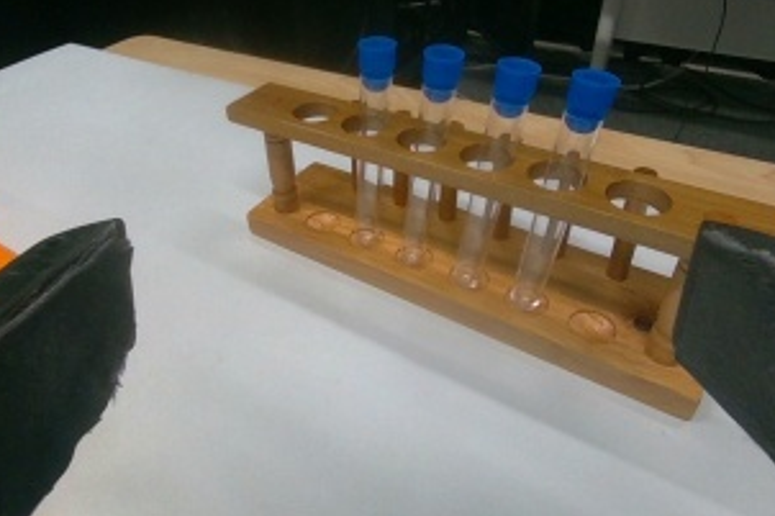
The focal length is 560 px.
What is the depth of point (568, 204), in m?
0.207
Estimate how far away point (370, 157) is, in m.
0.250
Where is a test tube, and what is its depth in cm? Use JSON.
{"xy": [594, 88], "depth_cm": 19.4}
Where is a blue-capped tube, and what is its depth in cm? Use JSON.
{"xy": [442, 57], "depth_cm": 22.2}
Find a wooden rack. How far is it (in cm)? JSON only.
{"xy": [601, 332], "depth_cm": 24.5}
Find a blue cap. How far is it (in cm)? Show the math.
Position in the image: (517, 70)
Opposite edges: (509, 117), (521, 57)
Span in the image = sqrt((521 - 509)^2 + (117 - 57)^2) = 61 px
True span ≈ 2.4 cm
Depth = focal length * true span / span in the image = 560 * 2.4 / 61 = 22.0 cm
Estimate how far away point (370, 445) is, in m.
0.224
